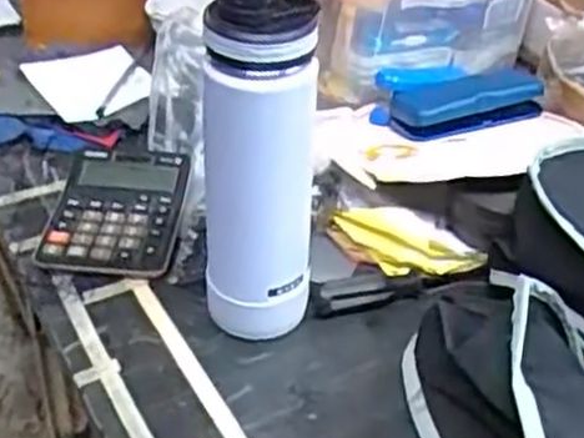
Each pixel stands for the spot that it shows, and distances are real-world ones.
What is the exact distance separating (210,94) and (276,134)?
2.01 inches

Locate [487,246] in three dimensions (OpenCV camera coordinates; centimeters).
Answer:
(16.6, 2.3, 73.3)

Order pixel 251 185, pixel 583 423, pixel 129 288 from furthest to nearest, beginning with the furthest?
pixel 129 288 → pixel 251 185 → pixel 583 423

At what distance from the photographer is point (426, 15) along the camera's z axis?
0.90 m

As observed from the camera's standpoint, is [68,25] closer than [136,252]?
No

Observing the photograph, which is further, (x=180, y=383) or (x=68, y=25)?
(x=68, y=25)

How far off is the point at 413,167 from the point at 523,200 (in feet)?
0.48

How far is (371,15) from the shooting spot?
34.29 inches

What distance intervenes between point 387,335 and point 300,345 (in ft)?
0.22

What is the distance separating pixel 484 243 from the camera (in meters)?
0.73

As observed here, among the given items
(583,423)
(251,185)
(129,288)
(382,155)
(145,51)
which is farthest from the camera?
(145,51)

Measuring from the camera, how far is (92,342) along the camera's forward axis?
65.4 centimetres

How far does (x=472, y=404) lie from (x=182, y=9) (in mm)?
478

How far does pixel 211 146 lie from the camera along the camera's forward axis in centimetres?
58.9

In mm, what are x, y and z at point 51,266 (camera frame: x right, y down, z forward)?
(-186, 37, 706)

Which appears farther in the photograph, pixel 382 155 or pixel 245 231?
pixel 382 155

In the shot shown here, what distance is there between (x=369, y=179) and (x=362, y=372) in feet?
0.64

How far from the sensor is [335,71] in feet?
3.00

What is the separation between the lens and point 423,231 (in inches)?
28.71

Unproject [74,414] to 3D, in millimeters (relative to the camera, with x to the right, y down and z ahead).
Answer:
(-369, 334, 1545)

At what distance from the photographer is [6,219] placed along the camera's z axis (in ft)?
2.52

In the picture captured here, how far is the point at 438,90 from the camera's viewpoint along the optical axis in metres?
0.85

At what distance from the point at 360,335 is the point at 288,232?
0.12m
